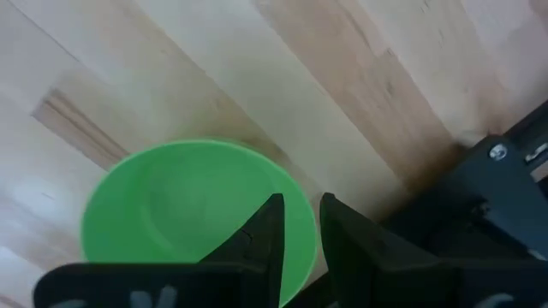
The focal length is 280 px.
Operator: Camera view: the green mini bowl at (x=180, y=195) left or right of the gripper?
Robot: Left
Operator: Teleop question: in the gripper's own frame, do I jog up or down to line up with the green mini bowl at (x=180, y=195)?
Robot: Down
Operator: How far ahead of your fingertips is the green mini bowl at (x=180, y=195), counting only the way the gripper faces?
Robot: 6.1 cm
